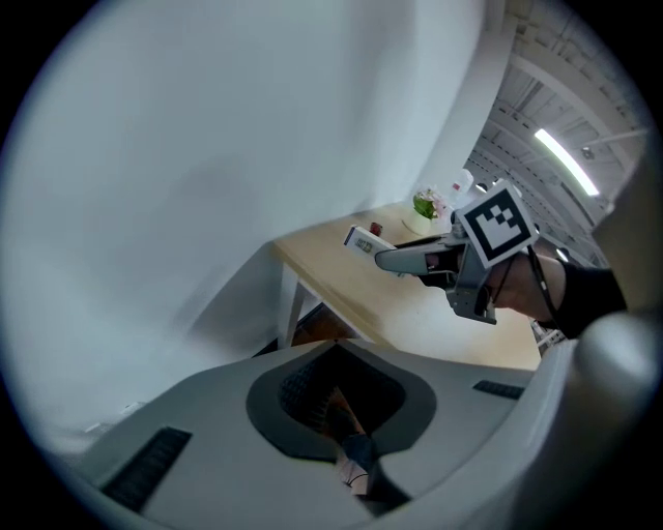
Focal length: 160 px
[INFO] the point at [377, 172] to the point at [338, 268] dist (millimetres): 399
[INFO] more distant of the point at [348, 200] / the point at [204, 242]: point at [348, 200]
[INFO] depth reading for the point at [407, 316] (millimetres): 259
[INFO] Euclidean distance the point at [407, 316] to the point at [204, 242] (millimetres): 358
[INFO] the point at [338, 268] camera range (millimetres): 297
[INFO] depth of the point at [432, 239] (millimetres): 211
